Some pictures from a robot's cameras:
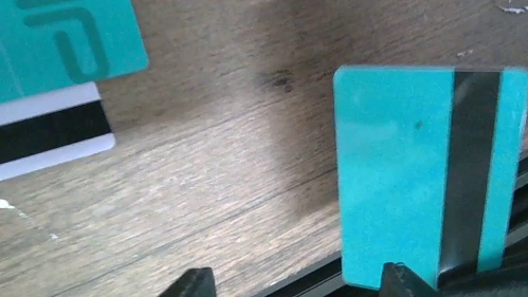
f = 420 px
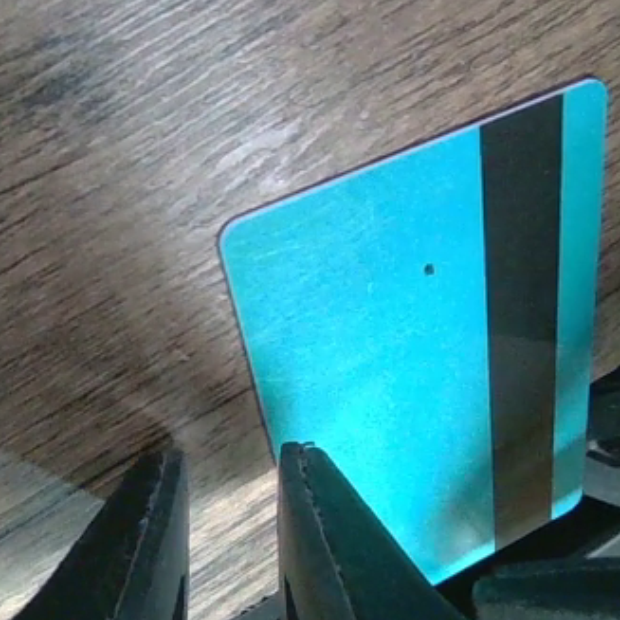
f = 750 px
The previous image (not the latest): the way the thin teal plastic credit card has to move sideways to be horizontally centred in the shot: right.
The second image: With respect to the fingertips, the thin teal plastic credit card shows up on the right side of the frame.
